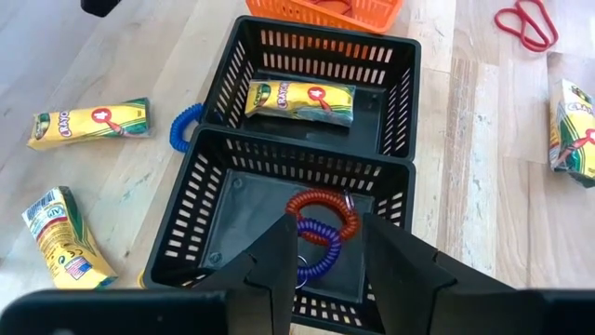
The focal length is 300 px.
An arrow drawn on the photo from the yellow pack near x=81, y=270 to the red coil near x=312, y=196 points which way horizontally, left or right?
=> right
If the camera wanted to lean toward the yellow pack near x=81, y=270, which way would it lean, left or right?
=> left
